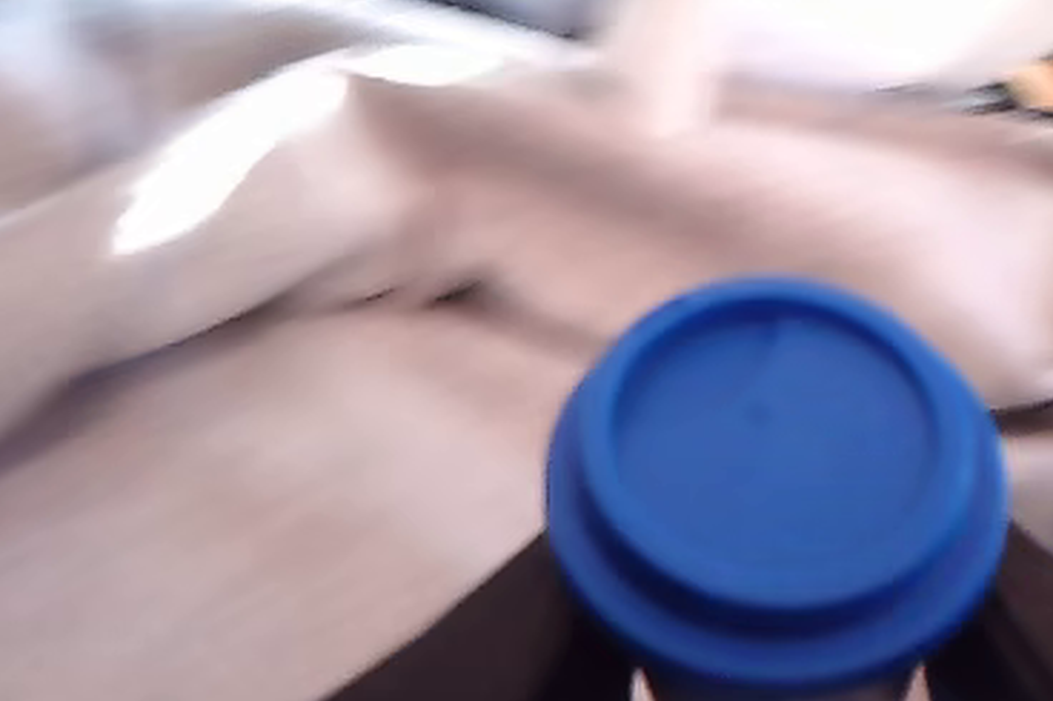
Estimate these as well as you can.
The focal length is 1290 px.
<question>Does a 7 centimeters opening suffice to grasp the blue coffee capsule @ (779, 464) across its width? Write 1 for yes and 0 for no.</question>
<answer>1</answer>
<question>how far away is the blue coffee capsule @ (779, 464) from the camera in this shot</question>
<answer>95 millimeters.</answer>
